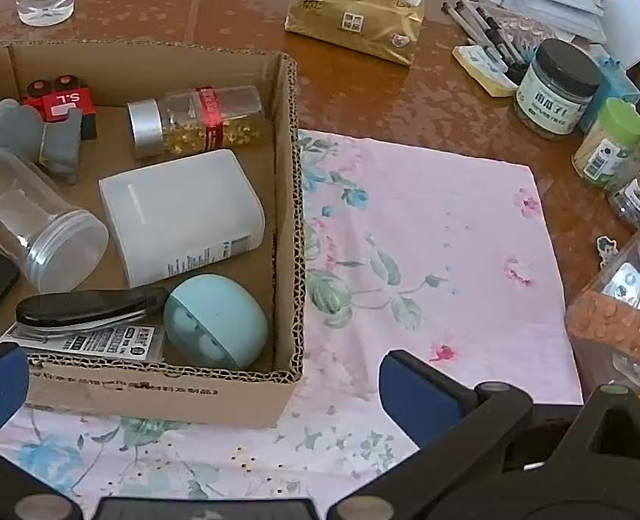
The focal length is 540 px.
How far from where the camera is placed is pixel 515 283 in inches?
15.53

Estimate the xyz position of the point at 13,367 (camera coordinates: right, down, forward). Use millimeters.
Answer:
(-69, 26, 110)

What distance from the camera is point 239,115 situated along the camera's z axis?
1.172 feet

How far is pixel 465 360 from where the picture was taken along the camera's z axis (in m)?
0.35

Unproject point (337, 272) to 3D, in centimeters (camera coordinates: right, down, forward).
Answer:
(1.2, 0.8, 36.5)

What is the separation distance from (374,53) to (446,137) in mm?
116

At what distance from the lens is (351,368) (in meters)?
0.33

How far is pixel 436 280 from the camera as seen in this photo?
380 millimetres

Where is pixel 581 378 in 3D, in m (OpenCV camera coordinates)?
(0.195, 0.087, 0.361)

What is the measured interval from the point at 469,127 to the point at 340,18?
0.16 metres

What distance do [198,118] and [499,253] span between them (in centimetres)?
24.4

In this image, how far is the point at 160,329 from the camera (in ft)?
0.94

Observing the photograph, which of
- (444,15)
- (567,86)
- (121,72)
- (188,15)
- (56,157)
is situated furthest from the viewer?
(444,15)

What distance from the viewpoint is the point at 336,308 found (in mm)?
349

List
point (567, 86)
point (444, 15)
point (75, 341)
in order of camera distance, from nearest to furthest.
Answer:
1. point (75, 341)
2. point (567, 86)
3. point (444, 15)

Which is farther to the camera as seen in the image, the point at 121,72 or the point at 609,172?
the point at 609,172

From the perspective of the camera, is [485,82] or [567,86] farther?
[485,82]

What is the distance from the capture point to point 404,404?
12.7cm

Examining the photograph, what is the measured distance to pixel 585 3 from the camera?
998 mm

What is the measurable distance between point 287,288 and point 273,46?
30.8 centimetres

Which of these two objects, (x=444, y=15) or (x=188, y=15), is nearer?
(x=188, y=15)

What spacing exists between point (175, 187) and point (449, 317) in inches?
7.86

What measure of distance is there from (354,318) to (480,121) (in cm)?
26.1
